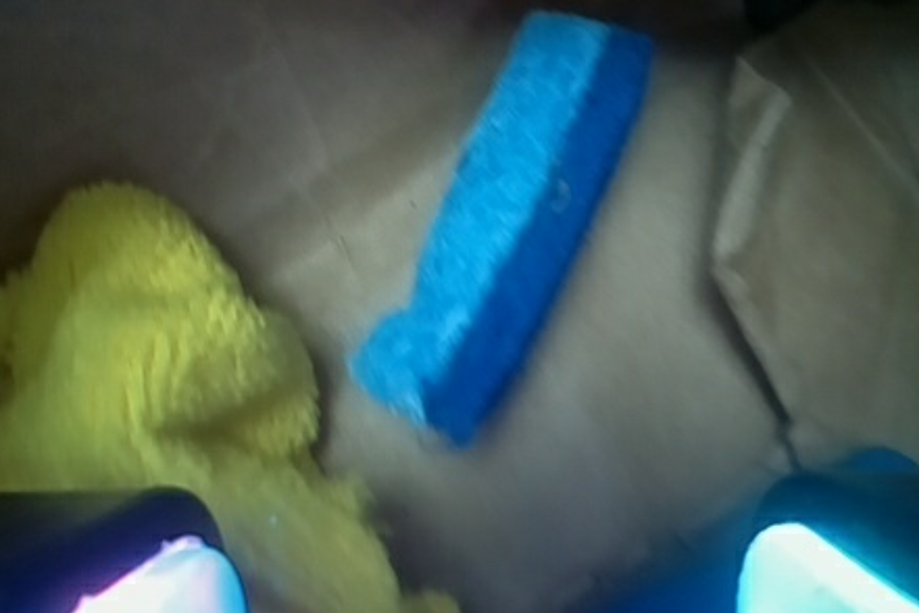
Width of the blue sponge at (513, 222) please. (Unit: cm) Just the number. 2.1
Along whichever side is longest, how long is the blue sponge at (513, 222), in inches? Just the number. 2.6
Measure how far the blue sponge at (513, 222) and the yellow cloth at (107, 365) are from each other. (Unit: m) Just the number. 0.055
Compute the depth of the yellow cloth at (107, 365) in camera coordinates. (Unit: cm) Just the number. 7.9
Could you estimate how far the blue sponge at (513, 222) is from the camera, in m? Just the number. 0.096
